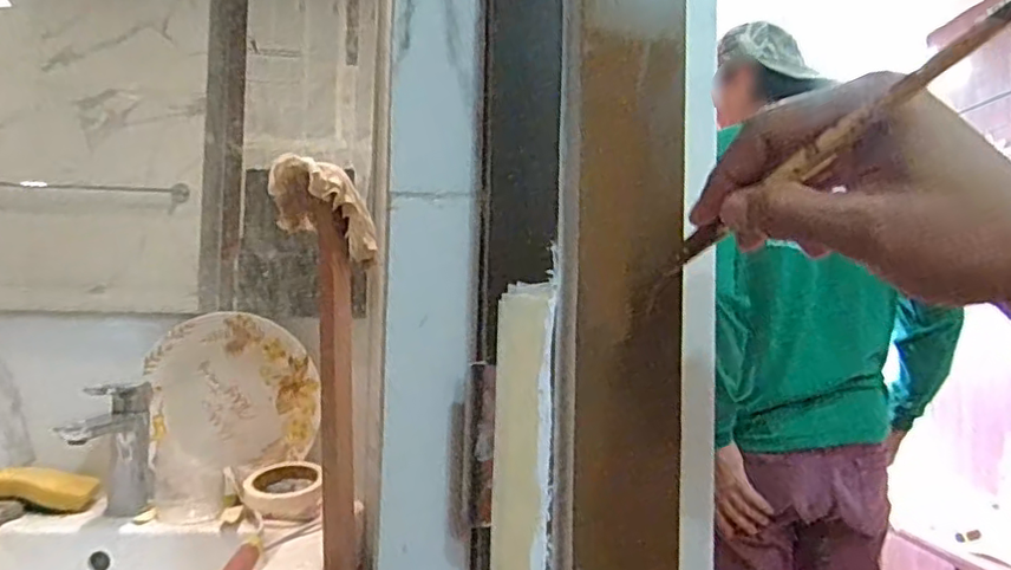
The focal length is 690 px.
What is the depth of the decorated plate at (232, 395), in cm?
90.7
